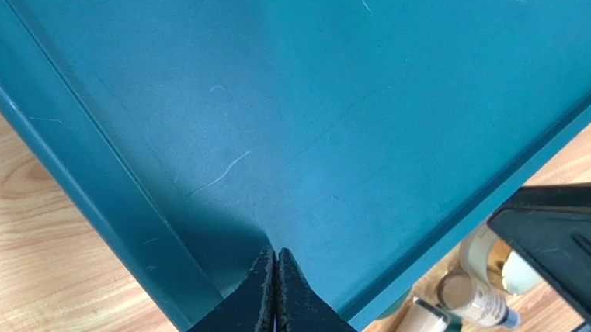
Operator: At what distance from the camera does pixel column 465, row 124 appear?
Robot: around 18.2 cm
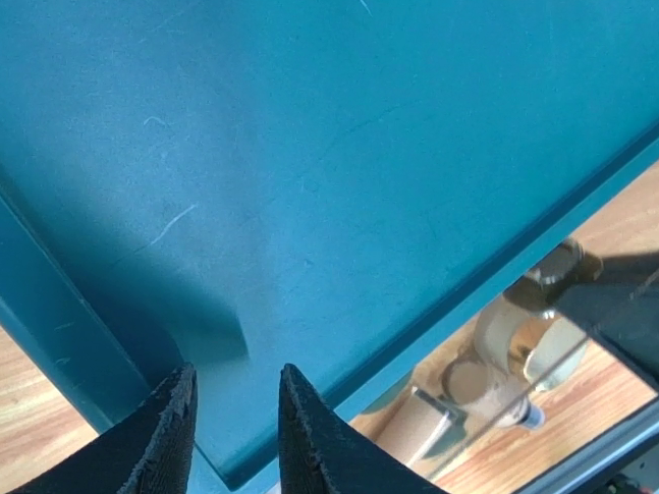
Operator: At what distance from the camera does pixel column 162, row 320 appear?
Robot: around 14.0 cm
